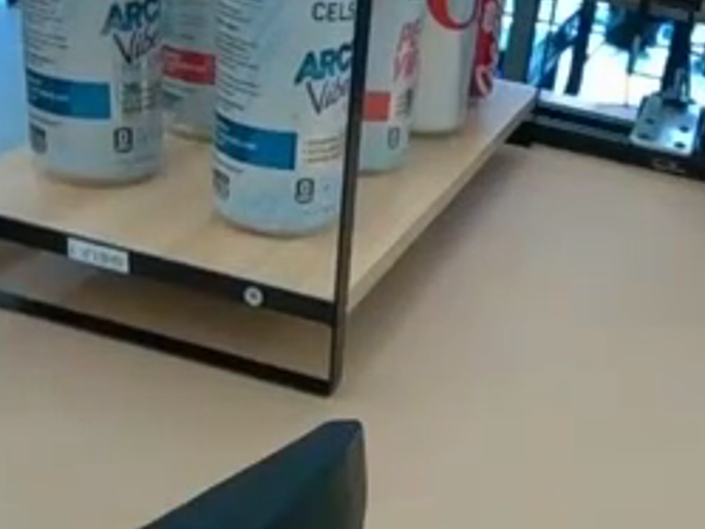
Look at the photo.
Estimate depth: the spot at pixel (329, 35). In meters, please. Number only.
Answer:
0.404
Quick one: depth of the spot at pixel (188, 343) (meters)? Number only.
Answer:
0.451
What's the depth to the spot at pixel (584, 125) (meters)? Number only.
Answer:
0.787
